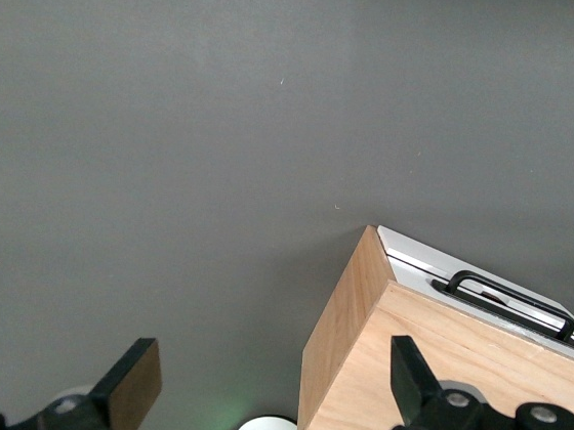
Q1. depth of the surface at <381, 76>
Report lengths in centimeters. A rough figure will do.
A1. In camera coordinates, the surface at <381, 76> has a depth of 56 cm.

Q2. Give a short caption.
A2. Gripper near a wooden box on grey

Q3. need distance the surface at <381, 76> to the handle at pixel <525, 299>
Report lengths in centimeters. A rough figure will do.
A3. The 3D distance between the surface at <381, 76> and the handle at pixel <525, 299> comes to 35 cm.

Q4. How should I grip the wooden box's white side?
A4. Hold it by the black handle

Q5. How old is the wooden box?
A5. Can't tell from the photo

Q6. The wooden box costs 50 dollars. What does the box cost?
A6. The box costs 50 dollars.

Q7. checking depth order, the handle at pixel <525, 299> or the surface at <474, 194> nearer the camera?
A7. In the comparison between the handle at pixel <525, 299> and the surface at <474, 194>, the closer to the camera is the handle at pixel <525, 299>.

